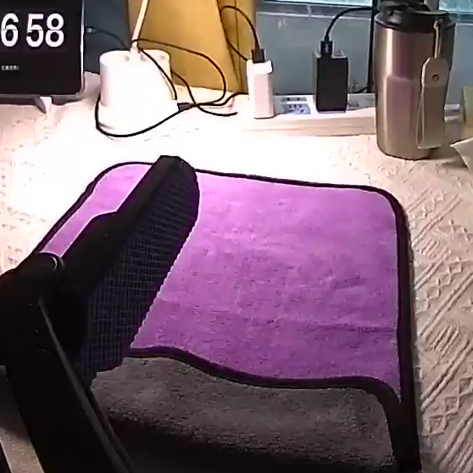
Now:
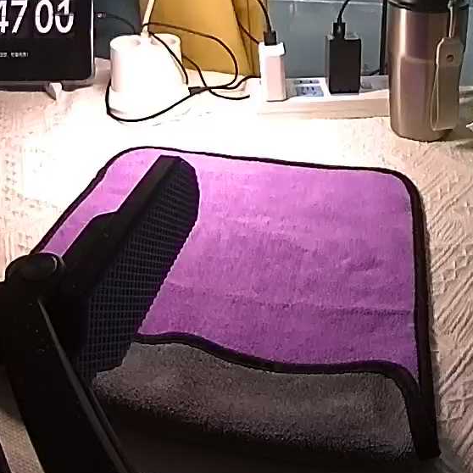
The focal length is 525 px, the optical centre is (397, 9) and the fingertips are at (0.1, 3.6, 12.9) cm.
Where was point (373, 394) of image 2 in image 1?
[355, 408]
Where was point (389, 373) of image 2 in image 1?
[371, 388]
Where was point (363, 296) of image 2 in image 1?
[346, 312]
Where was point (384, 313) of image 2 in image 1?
[367, 329]
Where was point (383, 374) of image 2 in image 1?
[365, 389]
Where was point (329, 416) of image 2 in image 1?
[311, 430]
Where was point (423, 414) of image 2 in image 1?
[405, 429]
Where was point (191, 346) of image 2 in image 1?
[176, 360]
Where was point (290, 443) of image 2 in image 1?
[273, 456]
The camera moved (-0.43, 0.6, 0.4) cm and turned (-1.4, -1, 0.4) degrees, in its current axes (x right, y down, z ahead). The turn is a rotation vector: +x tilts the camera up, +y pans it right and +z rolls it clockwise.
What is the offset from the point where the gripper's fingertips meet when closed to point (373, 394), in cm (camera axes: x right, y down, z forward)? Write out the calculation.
Match in image 1: (355, 408)
Lens distortion: too large to triangulate
Depth by eye ≈ 23.3 cm
Right of the camera ≈ -1.4 cm
Down from the camera ≈ 21.3 cm
Offset = (right, down, depth) − fingertips = (-1.4, 21.3, 23.3) − (0.1, 3.6, 12.9) = (-1.5, 17.7, 10.4) cm
Between the fingers? no
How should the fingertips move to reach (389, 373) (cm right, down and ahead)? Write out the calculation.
Match in image 1: (371, 388)
Lens distortion: too large to triangulate
Depth by eye ≈ 24.8 cm
Right of the camera ≈ -0.5 cm
Down from the camera ≈ 20.9 cm
Offset = (right, down, depth) − fingertips = (-0.5, 20.9, 24.8) − (0.1, 3.6, 12.9) = (-0.6, 17.3, 11.9) cm
Between the fingers? no
